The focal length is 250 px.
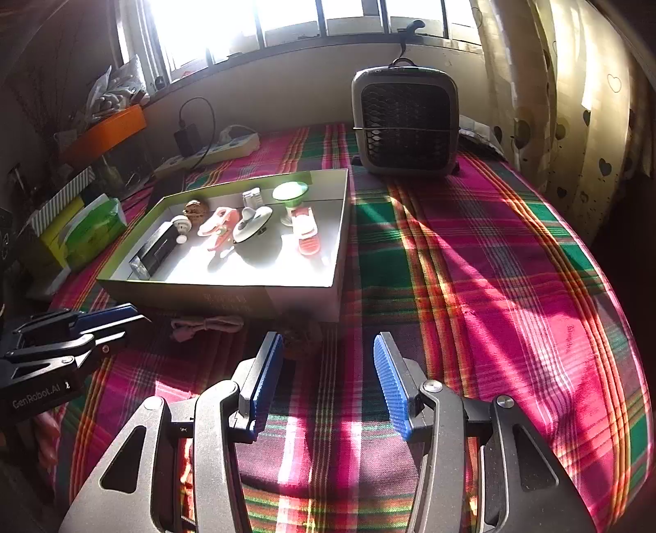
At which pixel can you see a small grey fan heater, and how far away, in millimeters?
(406,122), 222 millimeters

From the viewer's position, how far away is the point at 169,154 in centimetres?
54.9

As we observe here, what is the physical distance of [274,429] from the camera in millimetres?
116

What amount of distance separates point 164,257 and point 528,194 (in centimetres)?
43.5

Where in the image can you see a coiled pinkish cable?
(205, 326)

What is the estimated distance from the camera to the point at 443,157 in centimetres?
23.3

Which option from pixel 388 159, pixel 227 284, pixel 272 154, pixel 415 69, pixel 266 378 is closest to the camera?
pixel 266 378

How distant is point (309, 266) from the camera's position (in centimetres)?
19.3

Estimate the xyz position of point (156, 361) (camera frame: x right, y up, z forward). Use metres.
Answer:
(-0.129, -0.066, 0.151)

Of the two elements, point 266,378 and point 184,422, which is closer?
point 184,422

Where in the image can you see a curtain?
(574, 102)

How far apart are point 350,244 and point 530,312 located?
15.3cm

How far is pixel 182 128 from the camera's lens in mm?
412

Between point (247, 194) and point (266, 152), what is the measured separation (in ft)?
0.75

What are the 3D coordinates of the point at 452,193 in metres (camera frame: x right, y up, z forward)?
(0.139, 0.089, 0.244)

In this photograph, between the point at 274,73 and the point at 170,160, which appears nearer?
the point at 274,73

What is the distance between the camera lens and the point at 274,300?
147 mm

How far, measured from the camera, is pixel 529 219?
0.20 m

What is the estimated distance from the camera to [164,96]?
1.435 ft

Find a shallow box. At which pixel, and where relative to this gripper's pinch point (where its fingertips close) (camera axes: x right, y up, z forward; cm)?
[262, 297], offset (-3.9, 2.3, 1.7)

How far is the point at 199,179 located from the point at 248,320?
0.34 m
